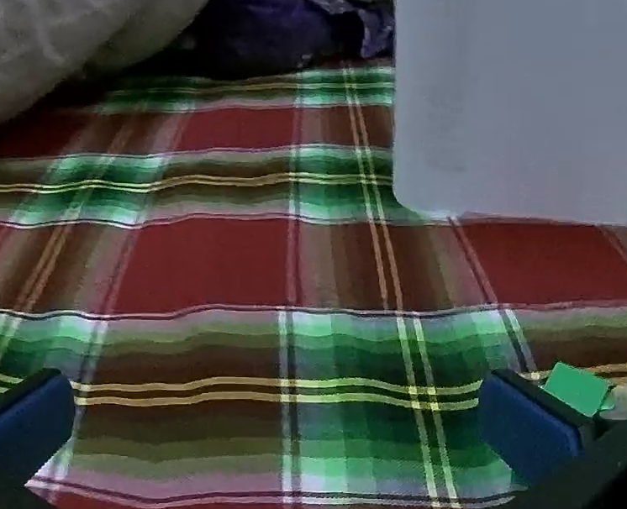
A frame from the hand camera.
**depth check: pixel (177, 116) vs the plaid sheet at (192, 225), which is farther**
Pixel (177, 116)

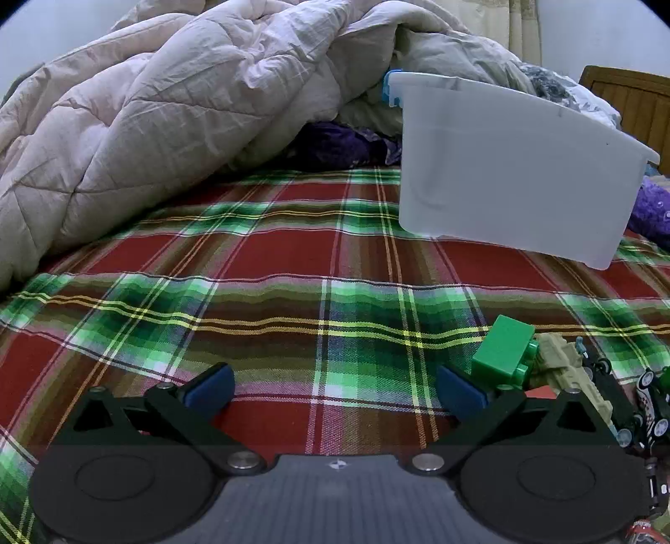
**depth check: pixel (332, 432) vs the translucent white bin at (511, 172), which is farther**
The translucent white bin at (511, 172)

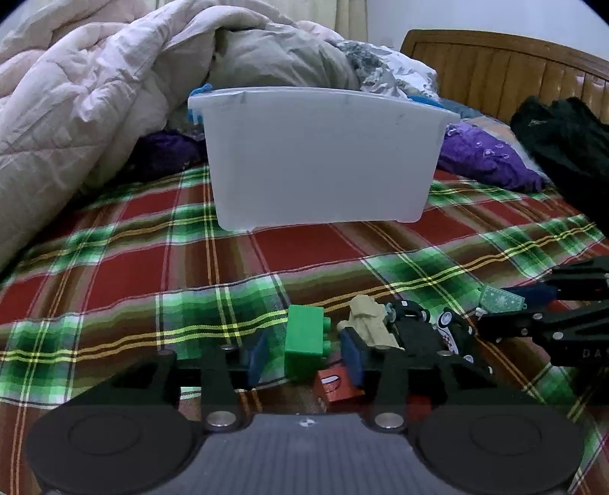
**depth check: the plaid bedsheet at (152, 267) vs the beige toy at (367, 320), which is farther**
The plaid bedsheet

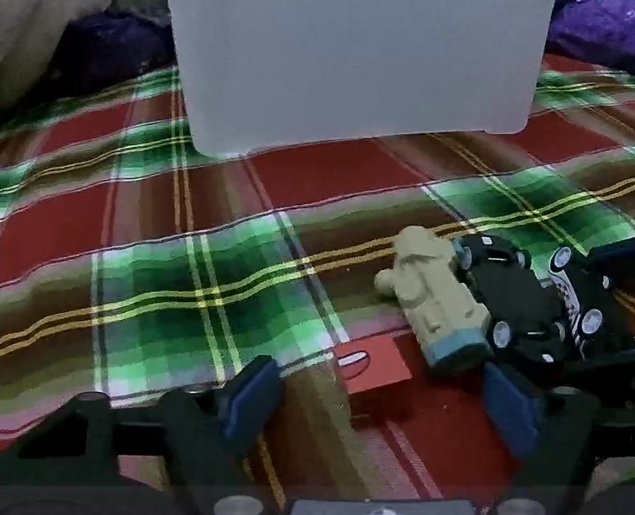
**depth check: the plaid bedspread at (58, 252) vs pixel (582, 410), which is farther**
The plaid bedspread at (58, 252)

